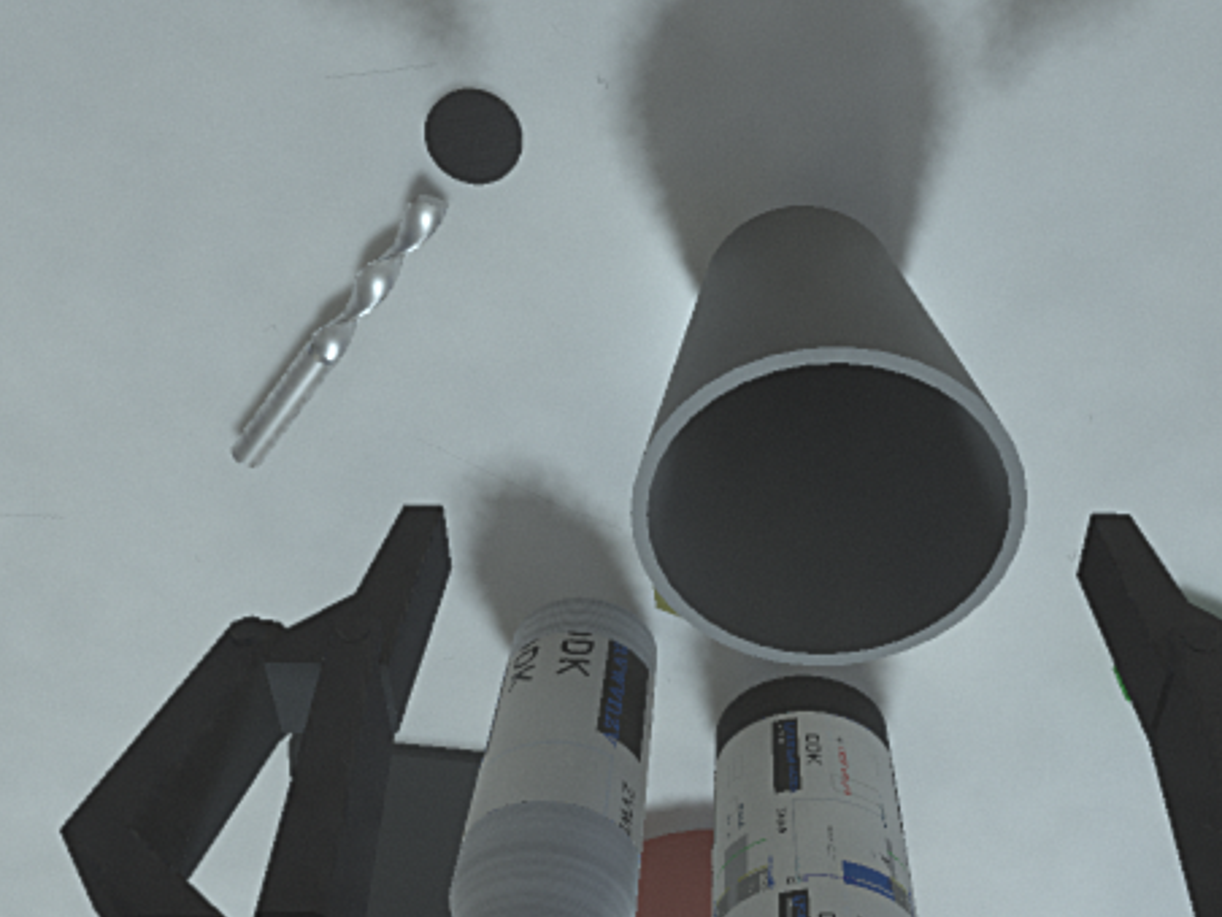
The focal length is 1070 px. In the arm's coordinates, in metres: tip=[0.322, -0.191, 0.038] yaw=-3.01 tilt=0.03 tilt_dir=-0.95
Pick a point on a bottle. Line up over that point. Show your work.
Bottle: at (563, 777)
Spot straight below the gripper: (754, 283)
Gap right in the image ≈ -0.046 m
Gap up in the image ≈ -0.111 m
Image right, in the arm's axes = (cos(yaw), sin(yaw)) = (cos(-3.01), sin(-3.01)) = (-0.991, -0.131)
Image up, in the arm's axes = (-sin(yaw), cos(yaw)) = (0.131, -0.991)
Move = gap right × image right + gap up × image up = -0.046 × (-0.991, -0.131) + (-0.111) × (0.131, -0.991) = (0.031, 0.116) m
Goal = tip + move = (0.322, -0.191) + (0.031, 0.116) = (0.353, -0.075) m
Length of the move = √(0.031² + 0.116²) = 0.120 m
Lined up before the move (within 0.02 m)? 0.120 ≥ 0.02, so no
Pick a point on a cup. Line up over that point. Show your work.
Cup: at (823, 455)
Spot straight below the gripper: (754, 283)
Gap right in the image ≈ 0.017 m
Gap up in the image ≈ -0.032 m
Image right, in the arm's axes = (cos(yaw), sin(yaw)) = (cos(-3.01), sin(-3.01)) = (-0.991, -0.131)
Image up, in the arm's axes = (-sin(yaw), cos(yaw)) = (0.131, -0.991)
Move = gap right × image right + gap up × image up = 0.017 × (-0.991, -0.131) + (-0.032) × (0.131, -0.991) = (-0.021, 0.029) m
Goal = tip + move = (0.322, -0.191) + (-0.021, 0.029) = (0.301, -0.162) m
Length of the move = √((-0.021)² + 0.029²) = 0.036 m
Lined up before the move (within 0.02 m)? 0.036 ≥ 0.02, so no
